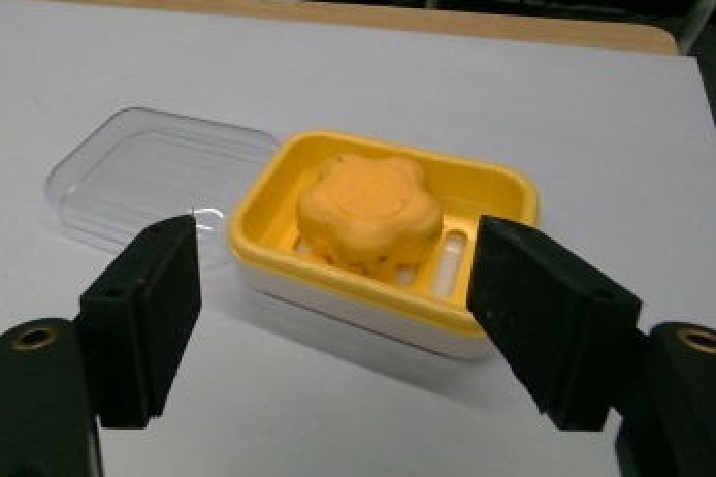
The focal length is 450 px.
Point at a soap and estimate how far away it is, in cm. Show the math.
Pixel: (366, 203)
Edge pixels: (305, 190), (440, 235)
Size in pixels = √((440 − 305)² + (235 − 190)²) = 142 px
Physical size ≈ 6.2 cm
Distance = focal length × physical size / size in pixels = 450 × 6.2 / 142 = 19.6 cm
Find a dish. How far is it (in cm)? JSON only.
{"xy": [498, 184], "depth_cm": 21.5}
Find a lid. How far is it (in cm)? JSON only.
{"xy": [147, 176], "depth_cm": 29.1}
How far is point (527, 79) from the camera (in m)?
0.32
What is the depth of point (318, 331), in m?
0.21
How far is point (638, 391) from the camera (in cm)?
6.5
